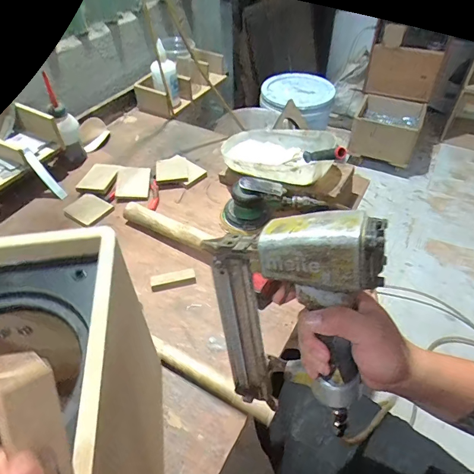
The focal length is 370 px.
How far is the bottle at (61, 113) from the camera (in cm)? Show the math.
Endpoints: (42, 71), (76, 143)
Real size ≈ 17.6 cm
Size in the image = √((76 - 42)² + (143 - 71)²) = 80 px
Depth = focal length × real size / size in the image = 370 × 17.6 / 80 = 81.4 cm
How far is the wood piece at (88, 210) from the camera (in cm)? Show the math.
Endpoints: (63, 211), (113, 206)
Real size ≈ 10.8 cm
Size in the image = √((113 - 63)² + (211 - 206)²) = 50 px
Depth = focal length × real size / size in the image = 370 × 10.8 / 50 = 79.9 cm
